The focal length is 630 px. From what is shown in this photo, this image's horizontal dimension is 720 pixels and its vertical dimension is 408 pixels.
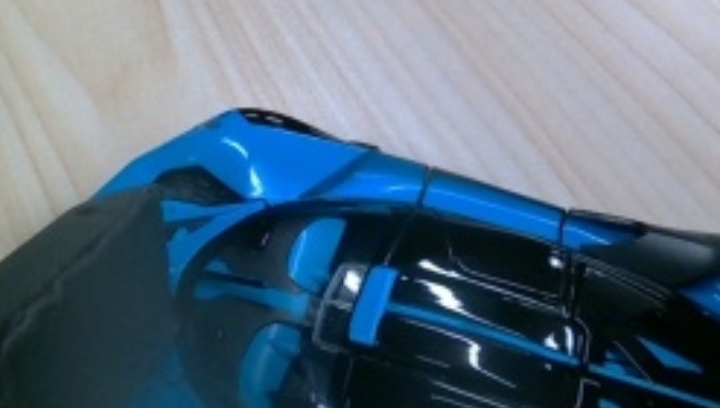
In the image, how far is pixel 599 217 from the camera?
0.102 metres

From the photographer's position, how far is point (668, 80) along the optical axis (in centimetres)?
14.7

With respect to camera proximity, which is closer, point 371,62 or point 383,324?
point 383,324

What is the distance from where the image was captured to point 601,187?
134 mm

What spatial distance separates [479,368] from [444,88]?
0.083 m

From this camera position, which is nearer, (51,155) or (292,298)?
(292,298)

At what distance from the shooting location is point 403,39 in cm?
15.7

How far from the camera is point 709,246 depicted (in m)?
0.092

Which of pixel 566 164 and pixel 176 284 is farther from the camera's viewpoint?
pixel 566 164

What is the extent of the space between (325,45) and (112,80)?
2.02 inches

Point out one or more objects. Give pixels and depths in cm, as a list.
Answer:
- car (427, 339): 8.3 cm

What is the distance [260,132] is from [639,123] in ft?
0.285

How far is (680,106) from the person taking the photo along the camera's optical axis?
143 mm

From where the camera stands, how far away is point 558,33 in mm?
156

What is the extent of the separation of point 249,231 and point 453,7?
0.091m

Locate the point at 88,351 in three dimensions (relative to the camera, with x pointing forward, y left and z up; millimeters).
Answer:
(70, 29, -16)

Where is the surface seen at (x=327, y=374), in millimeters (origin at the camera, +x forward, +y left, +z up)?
(86, 4, -23)

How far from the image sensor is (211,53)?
0.514ft
